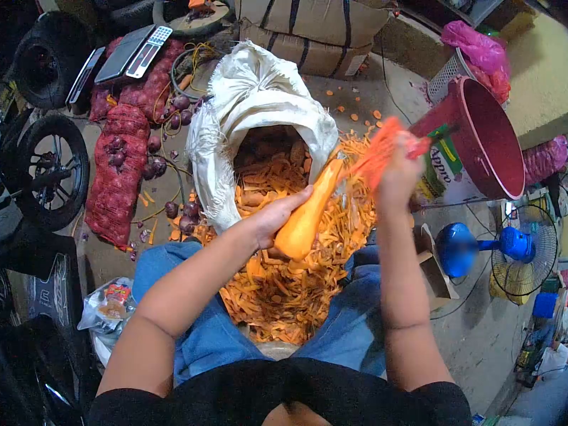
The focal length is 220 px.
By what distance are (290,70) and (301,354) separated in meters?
0.715

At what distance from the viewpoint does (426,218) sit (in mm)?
926

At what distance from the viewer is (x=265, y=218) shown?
28.2 centimetres

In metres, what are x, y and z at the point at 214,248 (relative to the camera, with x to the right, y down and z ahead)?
(-0.093, 0.048, 0.279)

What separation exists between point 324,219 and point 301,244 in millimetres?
355

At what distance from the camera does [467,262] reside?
2.936ft

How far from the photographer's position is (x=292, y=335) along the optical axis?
749 mm

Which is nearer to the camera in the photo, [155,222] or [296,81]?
[296,81]

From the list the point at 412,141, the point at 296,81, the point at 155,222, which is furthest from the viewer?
the point at 155,222

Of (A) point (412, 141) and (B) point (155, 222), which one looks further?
(B) point (155, 222)

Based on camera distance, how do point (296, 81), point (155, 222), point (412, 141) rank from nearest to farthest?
point (412, 141) → point (296, 81) → point (155, 222)

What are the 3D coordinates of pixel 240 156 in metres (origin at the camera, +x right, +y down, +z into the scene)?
(-0.154, -0.199, 0.747)

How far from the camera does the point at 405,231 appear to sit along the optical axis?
0.255 metres

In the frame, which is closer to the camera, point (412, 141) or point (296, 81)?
point (412, 141)

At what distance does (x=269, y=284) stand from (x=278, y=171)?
356 millimetres

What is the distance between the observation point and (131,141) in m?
0.699

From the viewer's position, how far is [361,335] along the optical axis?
1.132 ft

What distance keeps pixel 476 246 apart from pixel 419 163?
4.008 ft

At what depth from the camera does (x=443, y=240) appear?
0.891 metres

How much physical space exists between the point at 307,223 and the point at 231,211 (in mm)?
353

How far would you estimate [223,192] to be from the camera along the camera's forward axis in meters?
0.599

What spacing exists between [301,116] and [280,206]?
288 millimetres

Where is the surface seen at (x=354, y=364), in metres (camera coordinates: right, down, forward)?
(0.131, 0.284, 0.322)
